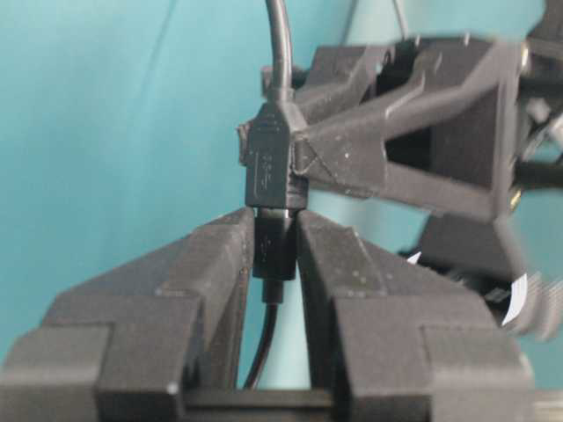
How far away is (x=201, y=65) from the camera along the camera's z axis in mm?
346

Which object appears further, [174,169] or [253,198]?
[174,169]

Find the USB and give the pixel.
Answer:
[275,246]

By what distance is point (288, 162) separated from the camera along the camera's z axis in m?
0.135

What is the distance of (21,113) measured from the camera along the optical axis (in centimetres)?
25.2

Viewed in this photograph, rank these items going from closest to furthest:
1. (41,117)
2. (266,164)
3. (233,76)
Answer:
(266,164) < (41,117) < (233,76)

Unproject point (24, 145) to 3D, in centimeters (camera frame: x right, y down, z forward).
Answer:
(-11.4, -3.3, 25.8)

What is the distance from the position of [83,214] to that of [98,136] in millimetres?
41

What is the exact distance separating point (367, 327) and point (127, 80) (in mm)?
258

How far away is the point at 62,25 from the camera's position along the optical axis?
25.8cm

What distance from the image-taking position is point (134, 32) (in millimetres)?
294

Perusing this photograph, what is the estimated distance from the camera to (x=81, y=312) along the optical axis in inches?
3.09

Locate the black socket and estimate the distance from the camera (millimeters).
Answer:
(266,167), 142 millimeters

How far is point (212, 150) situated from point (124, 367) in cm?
31.7

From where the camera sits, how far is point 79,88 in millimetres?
276

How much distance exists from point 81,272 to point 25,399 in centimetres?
25.1

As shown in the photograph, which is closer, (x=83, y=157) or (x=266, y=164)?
(x=266, y=164)

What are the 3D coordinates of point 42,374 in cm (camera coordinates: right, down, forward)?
(-2.7, 1.8, 6.6)

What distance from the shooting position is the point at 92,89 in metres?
0.283
